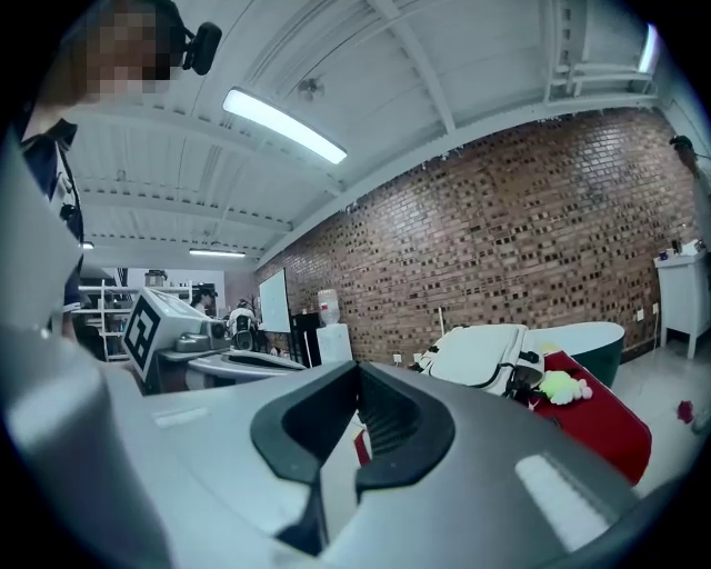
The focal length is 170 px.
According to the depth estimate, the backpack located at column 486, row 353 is 0.4 metres from the camera.
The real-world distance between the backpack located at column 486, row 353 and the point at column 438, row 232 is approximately 1.4 metres.
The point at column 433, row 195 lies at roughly 1.5 metres from the camera.
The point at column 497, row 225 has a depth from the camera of 1.2 metres.
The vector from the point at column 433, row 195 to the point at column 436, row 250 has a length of 0.6 metres.
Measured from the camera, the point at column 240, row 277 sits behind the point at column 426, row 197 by 2.6 metres.
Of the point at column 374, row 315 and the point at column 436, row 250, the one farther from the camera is the point at column 374, row 315.
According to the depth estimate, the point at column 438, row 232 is 1.5 metres from the camera.
